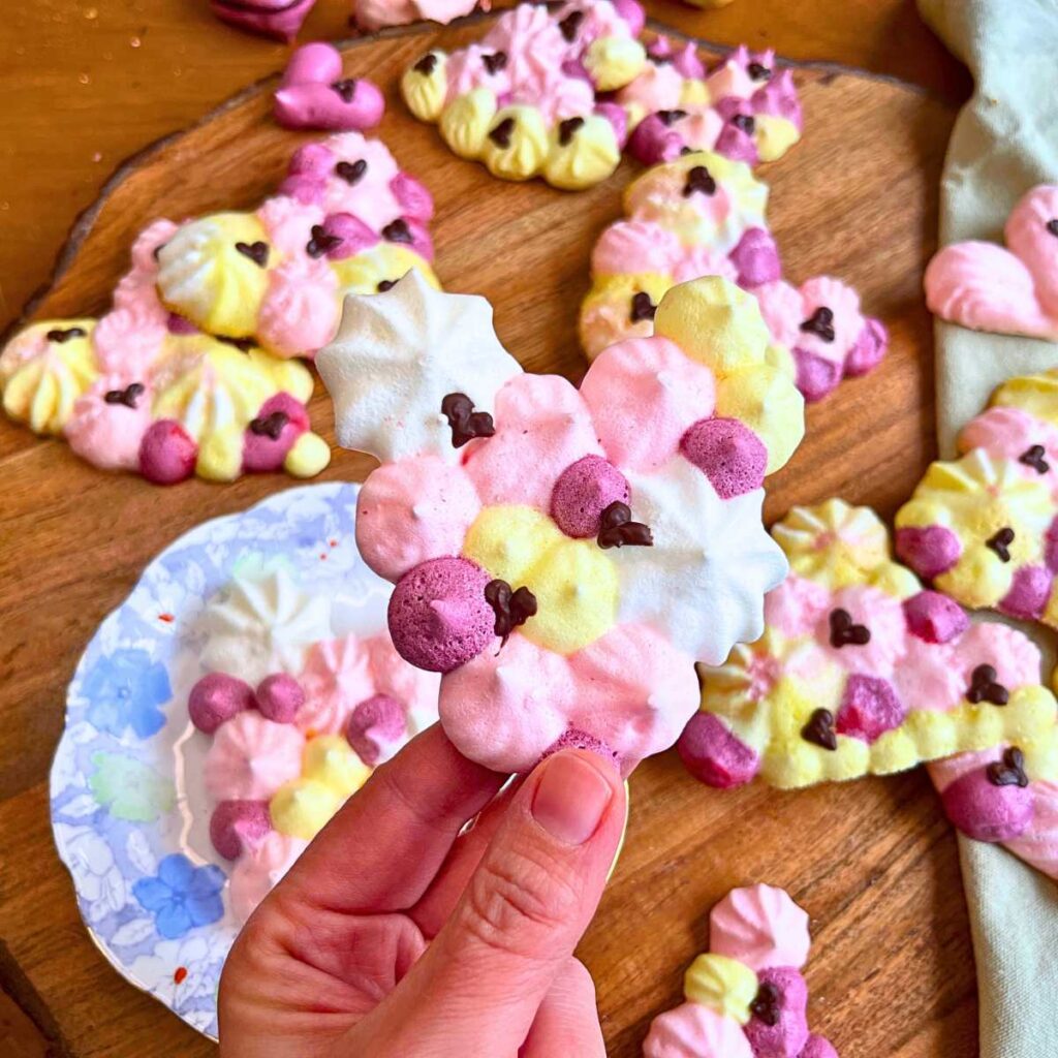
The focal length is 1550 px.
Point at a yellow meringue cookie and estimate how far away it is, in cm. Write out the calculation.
Position in the image: (218, 272)
Edge pixels: (205, 329), (231, 213)
Span in the image = sqrt((231 - 205)^2 + (329 - 213)^2) = 119 px
Real span: about 3.8 cm
Depth = focal length * real span / span in the image = 1550 * 3.8 / 119 = 49.5 cm
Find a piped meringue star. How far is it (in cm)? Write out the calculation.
Position in the image: (698, 562)
Edge pixels: (673, 460), (721, 661)
Span in the image = sqrt((721 - 673)^2 + (661 - 460)^2) = 207 px
Real span: about 4.3 cm
Depth = focal length * real span / span in the image = 1550 * 4.3 / 207 = 32.2 cm
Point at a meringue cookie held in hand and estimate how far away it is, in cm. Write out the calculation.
Position in the image: (563, 511)
Edge pixels: (414, 274), (677, 732)
Span in the image = sqrt((677 - 414)^2 + (732 - 274)^2) = 528 px
Real span: about 10.9 cm
Depth = focal length * real span / span in the image = 1550 * 10.9 / 528 = 32.0 cm
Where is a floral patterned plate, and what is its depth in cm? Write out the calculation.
Position in the image: (161, 750)
Edge pixels: (111, 962), (271, 496)
Span in the image = sqrt((271 - 111)^2 + (962 - 496)^2) = 493 px
Real span: about 14.5 cm
Depth = focal length * real span / span in the image = 1550 * 14.5 / 493 = 45.6 cm
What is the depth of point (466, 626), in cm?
30.8
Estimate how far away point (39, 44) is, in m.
0.582
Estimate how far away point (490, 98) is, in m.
0.530
